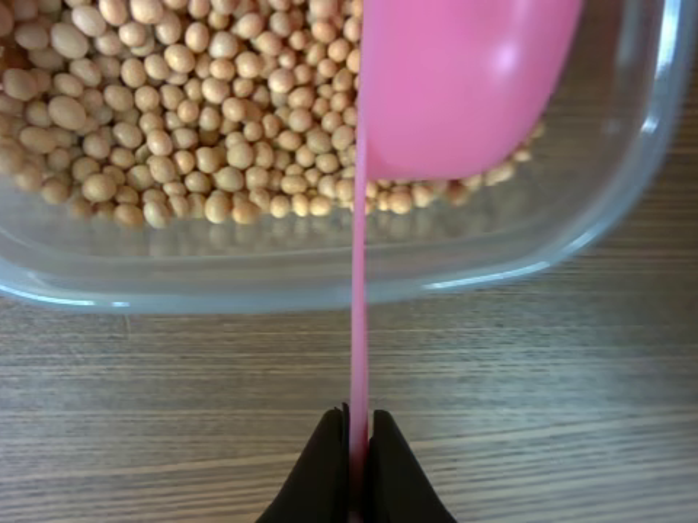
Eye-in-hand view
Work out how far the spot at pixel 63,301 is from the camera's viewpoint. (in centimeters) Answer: 9.6 centimetres.
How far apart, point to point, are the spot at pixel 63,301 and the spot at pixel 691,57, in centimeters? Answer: 21.2 centimetres.
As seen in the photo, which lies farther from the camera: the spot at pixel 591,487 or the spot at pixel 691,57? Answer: The spot at pixel 591,487.
